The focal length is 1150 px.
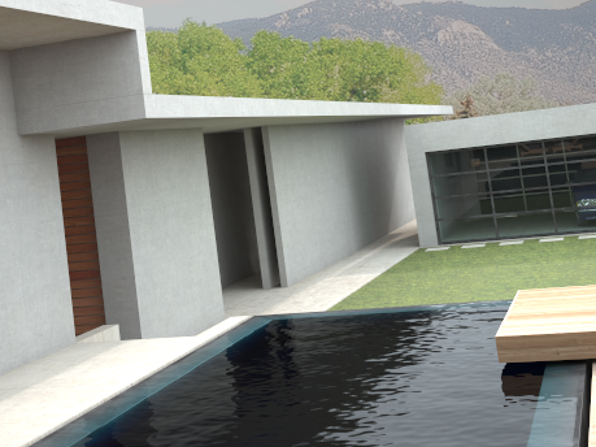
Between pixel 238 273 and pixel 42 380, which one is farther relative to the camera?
pixel 238 273

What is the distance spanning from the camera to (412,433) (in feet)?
25.4

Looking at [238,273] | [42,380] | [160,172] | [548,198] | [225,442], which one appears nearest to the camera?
[225,442]

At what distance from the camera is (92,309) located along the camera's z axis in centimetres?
1528

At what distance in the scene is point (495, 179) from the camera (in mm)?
26622

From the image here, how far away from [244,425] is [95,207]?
706 centimetres

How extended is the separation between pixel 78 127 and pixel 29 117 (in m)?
0.54

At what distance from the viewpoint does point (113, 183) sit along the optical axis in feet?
48.5

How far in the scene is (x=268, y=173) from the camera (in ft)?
70.7

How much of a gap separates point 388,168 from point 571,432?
84.2ft

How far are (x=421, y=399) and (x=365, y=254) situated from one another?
18130mm

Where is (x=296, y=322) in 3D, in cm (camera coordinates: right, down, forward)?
(-3, 106, 1289)

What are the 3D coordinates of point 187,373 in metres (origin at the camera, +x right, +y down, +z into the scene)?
(-1.00, 1.33, 10.57)

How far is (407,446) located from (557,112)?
1961 centimetres

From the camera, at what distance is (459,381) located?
916cm

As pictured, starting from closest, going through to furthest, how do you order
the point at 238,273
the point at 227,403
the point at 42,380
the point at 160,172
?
the point at 227,403 < the point at 42,380 < the point at 160,172 < the point at 238,273

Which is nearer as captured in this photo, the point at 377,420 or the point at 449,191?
the point at 377,420

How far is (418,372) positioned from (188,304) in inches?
291

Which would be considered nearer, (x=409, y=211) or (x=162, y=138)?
(x=162, y=138)

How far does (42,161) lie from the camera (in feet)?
41.2

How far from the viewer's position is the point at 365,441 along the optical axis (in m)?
7.66

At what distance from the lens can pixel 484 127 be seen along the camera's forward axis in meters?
26.4

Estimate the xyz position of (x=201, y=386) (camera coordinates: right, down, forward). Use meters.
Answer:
(-0.81, 1.35, 9.89)
